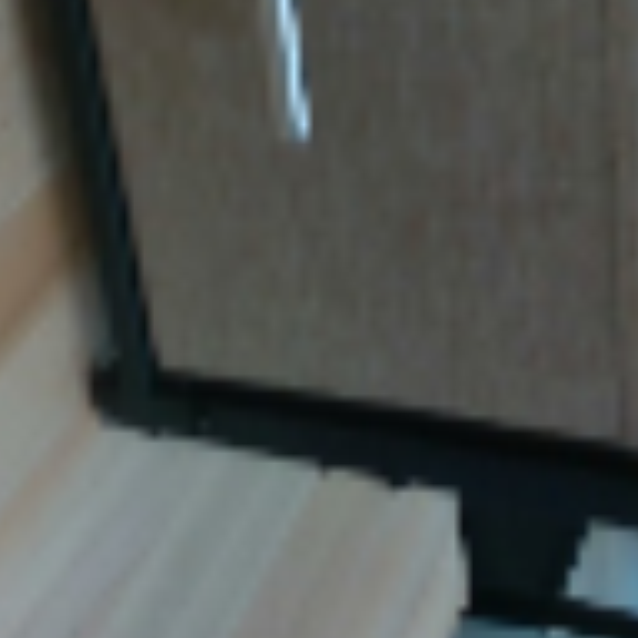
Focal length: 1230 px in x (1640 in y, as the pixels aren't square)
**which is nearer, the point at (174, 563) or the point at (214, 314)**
That would be the point at (214, 314).

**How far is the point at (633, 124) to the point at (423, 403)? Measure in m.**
About 0.109 metres, straight-line.

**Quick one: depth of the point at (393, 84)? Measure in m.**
Close to 0.389 metres.

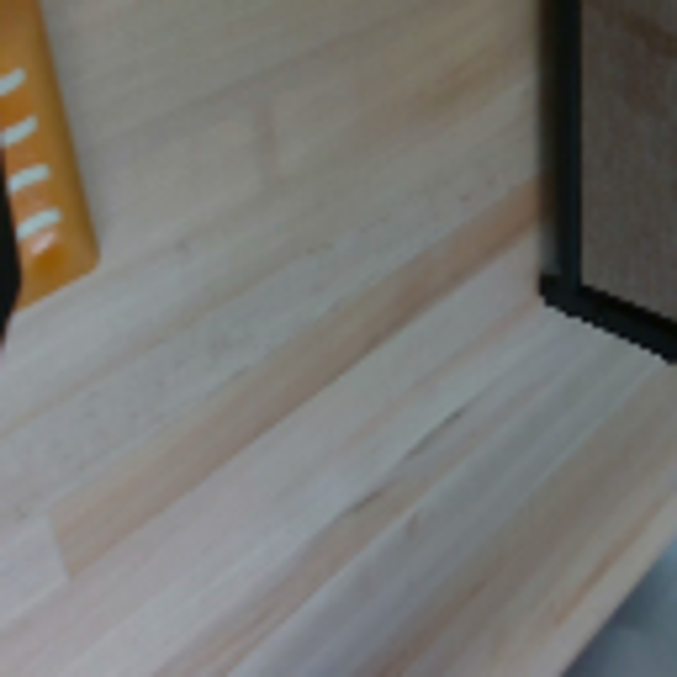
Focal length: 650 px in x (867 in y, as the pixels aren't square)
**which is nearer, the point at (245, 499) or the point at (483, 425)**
That would be the point at (245, 499).

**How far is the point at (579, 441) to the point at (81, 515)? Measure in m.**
About 0.444 metres, straight-line.

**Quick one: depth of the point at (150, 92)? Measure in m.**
Close to 0.341 metres.

